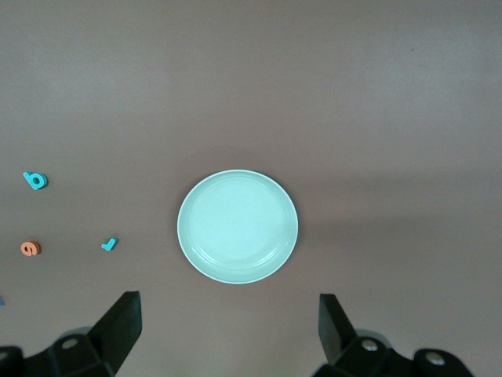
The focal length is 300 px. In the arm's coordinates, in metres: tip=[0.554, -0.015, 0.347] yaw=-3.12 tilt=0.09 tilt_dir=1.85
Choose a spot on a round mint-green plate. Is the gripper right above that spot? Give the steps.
Round mint-green plate: at (238, 219)
Spot straight below the gripper: (239, 184)
Gap right in the image ≈ -0.004 m
Gap up in the image ≈ -0.060 m
Image right, in the arm's axes = (cos(yaw), sin(yaw)) = (cos(-3.12), sin(-3.12)) = (-1.000, -0.022)
Image up, in the arm's axes = (-sin(yaw), cos(yaw)) = (0.022, -1.000)
Move = gap right · image right + gap up · image up = -0.004 · (-1.000, -0.022) + (-0.060) · (0.022, -1.000) = (0.003, 0.060) m
New position = tip + move = (0.554, -0.015) + (0.003, 0.060) = (0.557, 0.045) m
Length of the move = √(0.003² + 0.060²) = 0.060 m
Lined up (within 0.02 m)? 0.060 ≥ 0.02, so no
